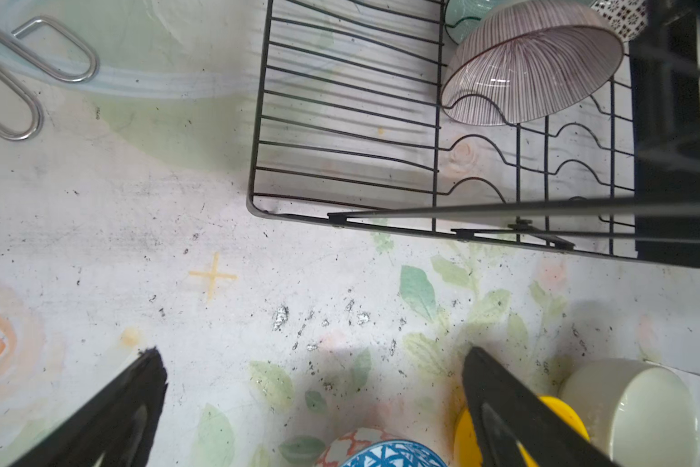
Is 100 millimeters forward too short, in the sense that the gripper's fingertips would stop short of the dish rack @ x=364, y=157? Yes
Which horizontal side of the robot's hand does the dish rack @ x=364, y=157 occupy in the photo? Right
